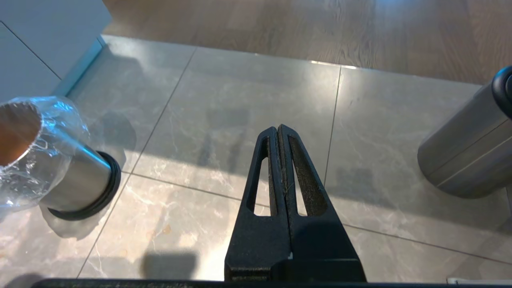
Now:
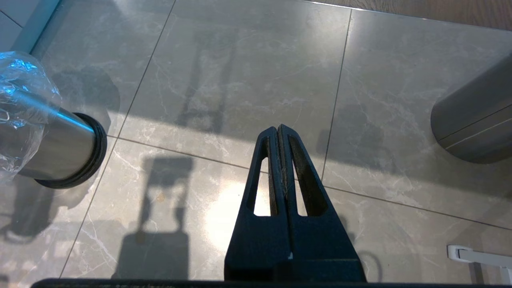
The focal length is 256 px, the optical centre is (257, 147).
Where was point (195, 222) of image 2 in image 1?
[199, 253]
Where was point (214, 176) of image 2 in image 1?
[218, 209]
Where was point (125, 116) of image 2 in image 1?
[140, 154]
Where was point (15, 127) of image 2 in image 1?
[50, 155]
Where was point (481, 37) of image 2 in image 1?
[454, 89]
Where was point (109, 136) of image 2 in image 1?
[123, 172]
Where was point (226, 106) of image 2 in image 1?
[231, 146]
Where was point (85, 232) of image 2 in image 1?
[90, 263]
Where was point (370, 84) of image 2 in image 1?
[360, 127]
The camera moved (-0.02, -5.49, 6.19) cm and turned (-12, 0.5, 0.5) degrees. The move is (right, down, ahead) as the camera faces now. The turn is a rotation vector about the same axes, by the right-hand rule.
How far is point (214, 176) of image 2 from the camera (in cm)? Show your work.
In image 1: (218, 209)
Lens distortion: small
Without the rotation = (218, 209) rotated by (12, -0.5, -0.5) degrees = (217, 155)
Disparity in y = 155 − 176 = -21 px
Pixels from centre = 155 − 147 = 8 px
Depth = (focal length × move down − pixels from centre × move ahead) / disparity = (256 × (-5.49) − 8 × 6.19) / (-21) = (-1405.44 − 49.52) / (-21) = -1454.96 / (-21) = 69.3 cm
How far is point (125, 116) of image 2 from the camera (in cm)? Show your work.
In image 1: (140, 154)
Lens distortion: small
Without the rotation = (140, 154) rotated by (12, -0.5, -0.5) degrees = (135, 101)
Disparity in y = 101 − 116 = -15 px
Pixels from centre = 101 − 147 = -46 px
Depth = (focal length × move down − pixels from centre × move ahead) / disparity = (256 × (-5.49) − (-46) × 6.19) / (-15) = (-1405.44 − (-284.74)) / (-15) = -1120.7 / (-15) = 74.7 cm
